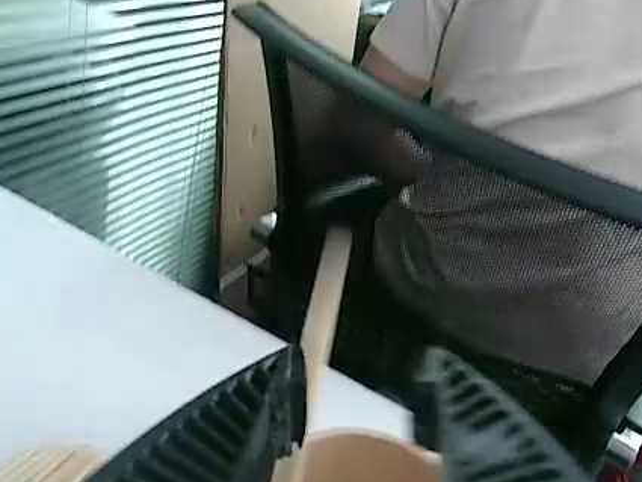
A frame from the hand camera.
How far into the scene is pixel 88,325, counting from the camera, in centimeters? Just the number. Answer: 52.1
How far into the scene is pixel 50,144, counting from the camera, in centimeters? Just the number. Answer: 107.5
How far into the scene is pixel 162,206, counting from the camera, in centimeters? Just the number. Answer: 136.8
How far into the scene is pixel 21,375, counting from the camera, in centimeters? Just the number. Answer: 47.2
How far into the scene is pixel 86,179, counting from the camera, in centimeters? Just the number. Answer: 116.8
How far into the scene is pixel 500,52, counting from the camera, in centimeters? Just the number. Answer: 63.7
